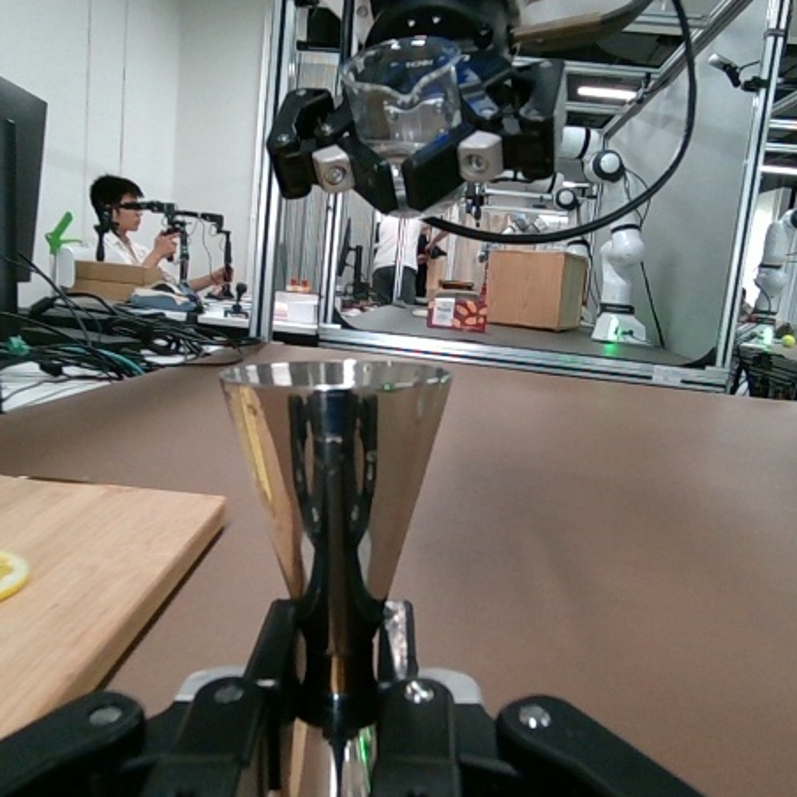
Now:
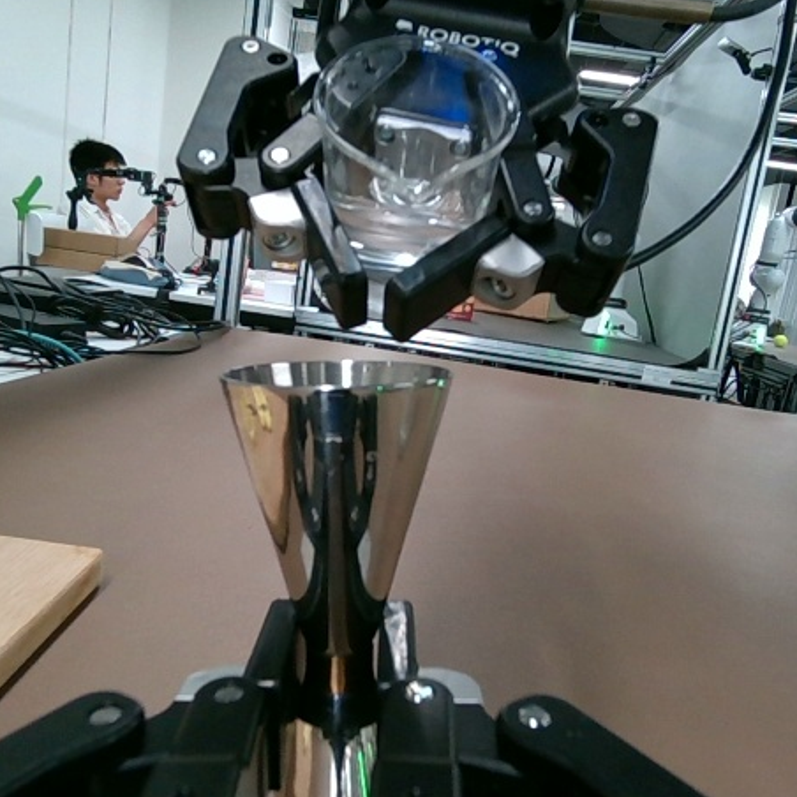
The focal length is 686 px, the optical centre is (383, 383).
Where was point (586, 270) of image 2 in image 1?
moved
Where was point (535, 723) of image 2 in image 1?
on the gripper
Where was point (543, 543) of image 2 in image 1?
[571, 497]
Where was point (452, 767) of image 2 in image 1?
on the gripper
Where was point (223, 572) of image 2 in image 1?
hidden
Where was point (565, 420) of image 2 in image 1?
[582, 410]
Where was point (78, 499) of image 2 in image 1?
[184, 471]
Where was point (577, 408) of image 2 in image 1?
[592, 401]
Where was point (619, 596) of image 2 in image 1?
[638, 531]
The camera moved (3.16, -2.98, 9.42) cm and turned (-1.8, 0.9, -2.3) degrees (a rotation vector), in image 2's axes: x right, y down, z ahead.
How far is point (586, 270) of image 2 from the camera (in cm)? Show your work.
In image 1: it moved, so can't triangulate
Depth by eye ≈ 21.9 cm
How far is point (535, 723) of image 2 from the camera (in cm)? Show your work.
In image 1: it moves with the camera, so can't triangulate
Depth by eye ≈ 10.7 cm
